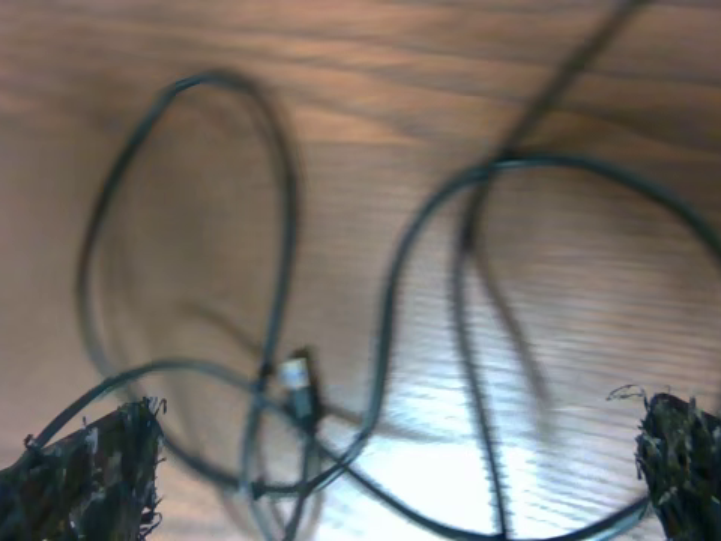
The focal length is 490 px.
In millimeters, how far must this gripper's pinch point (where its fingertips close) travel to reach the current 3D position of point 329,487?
132

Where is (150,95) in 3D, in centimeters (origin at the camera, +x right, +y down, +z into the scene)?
(-10.4, -8.8, 24.9)

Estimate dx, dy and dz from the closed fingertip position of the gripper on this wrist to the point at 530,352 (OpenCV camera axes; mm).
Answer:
(58, -4, 82)

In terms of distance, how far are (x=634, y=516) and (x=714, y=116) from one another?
0.138 meters

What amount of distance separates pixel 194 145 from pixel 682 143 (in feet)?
0.673

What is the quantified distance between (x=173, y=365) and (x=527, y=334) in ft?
0.557

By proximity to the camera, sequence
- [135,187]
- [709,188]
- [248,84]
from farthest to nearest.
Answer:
[135,187] > [248,84] > [709,188]

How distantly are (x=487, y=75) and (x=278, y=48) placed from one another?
9.6 centimetres

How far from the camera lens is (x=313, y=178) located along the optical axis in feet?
0.696

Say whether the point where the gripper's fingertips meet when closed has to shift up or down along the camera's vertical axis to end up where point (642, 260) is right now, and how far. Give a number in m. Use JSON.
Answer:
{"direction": "up", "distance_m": 0.038}

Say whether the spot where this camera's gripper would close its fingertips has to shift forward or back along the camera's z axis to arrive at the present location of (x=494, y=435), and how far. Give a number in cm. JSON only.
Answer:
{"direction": "forward", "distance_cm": 8.7}

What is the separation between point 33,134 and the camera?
284 mm

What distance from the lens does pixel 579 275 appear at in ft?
0.556

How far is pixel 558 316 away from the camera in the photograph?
17.3 centimetres

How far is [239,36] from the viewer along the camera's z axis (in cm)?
22.7

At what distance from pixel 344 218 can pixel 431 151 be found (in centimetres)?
4.6

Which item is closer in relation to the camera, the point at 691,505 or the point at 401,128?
the point at 691,505

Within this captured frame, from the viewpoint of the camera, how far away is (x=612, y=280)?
16.5 centimetres

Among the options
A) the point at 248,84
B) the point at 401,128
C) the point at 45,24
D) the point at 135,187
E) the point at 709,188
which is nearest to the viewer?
the point at 709,188

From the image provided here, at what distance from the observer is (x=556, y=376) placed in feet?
0.567

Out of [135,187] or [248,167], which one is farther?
[135,187]

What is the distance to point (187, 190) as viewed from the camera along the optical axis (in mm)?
240

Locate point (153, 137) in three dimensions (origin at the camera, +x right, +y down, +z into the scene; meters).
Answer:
(-0.102, -0.066, 0.248)

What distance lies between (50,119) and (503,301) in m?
0.265

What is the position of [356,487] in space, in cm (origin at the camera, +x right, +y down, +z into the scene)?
(-0.1, 9.1, 20.6)

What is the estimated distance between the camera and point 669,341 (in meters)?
0.158

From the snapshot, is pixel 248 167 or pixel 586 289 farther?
pixel 248 167
